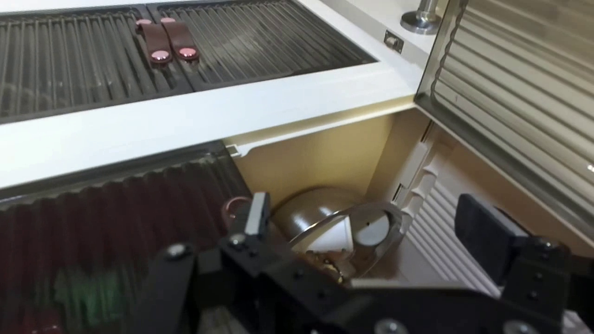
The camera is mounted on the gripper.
Question: what's the real distance the spot at pixel x=511, y=191 to the spot at pixel x=480, y=19
Answer in a sentence.
Answer: The distance is about 14.8 cm.

Question: Work out how far the spot at pixel x=197, y=205 is from the camera's viewpoint. Answer in a sentence.
Answer: The camera is 20.6 cm from the spot at pixel x=197, y=205.

Question: Guess how far the spot at pixel x=418, y=208 is from the lens. Tell me briefly.
Answer: About 40.9 cm.

Question: What's the spatial distance between the spot at pixel x=197, y=205 and the spot at pixel x=407, y=156? Tell me briefly.
Answer: About 26.2 cm apart.

Question: Where along the depth axis is the spot at pixel x=511, y=191, counting from the camera? Answer in a sentence.
Answer: That's 29.8 cm.

Question: Could you estimate how much farther the spot at pixel x=480, y=19 is from the camera than the spot at pixel x=173, y=262? Tell me briefly.
Answer: About 15.5 cm further away.

Question: If I drew a straight line from the spot at pixel x=418, y=208 to the spot at pixel x=191, y=183, how long would it be? Tell me briefly.
Answer: ~28.9 cm

